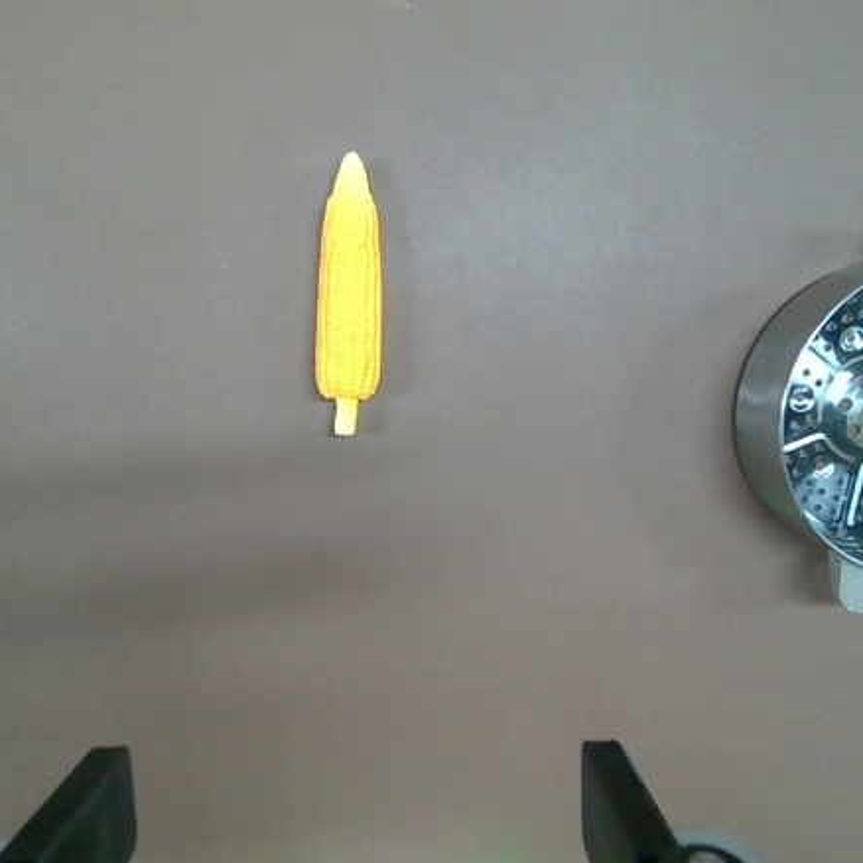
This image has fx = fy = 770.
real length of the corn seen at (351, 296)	207 mm
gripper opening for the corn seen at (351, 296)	47 mm
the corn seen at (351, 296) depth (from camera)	558 mm
